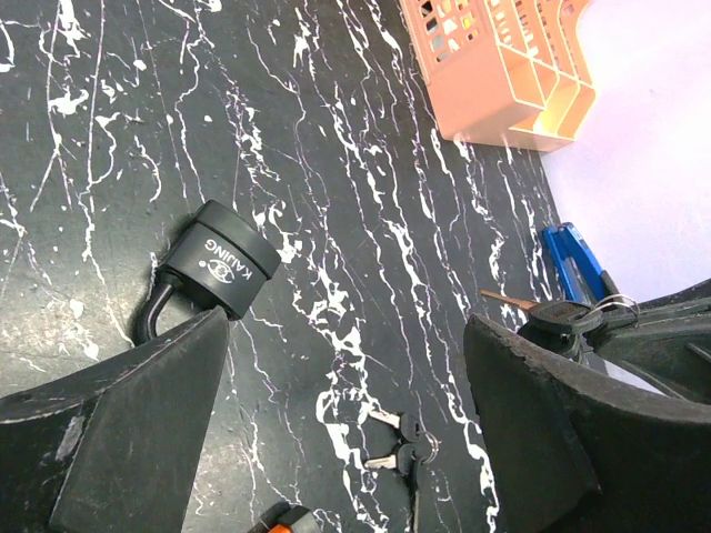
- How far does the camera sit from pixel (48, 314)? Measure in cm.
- The depth is 20.2 centimeters.
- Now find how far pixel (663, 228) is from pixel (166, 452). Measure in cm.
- Best guess: 72.7 centimeters.
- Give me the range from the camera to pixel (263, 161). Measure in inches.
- About 12.2 inches.
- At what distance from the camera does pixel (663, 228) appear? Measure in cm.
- It's roughly 62.0 centimeters from the lens.
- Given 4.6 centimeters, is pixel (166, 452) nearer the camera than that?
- No
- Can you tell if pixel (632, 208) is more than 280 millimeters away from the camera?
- Yes
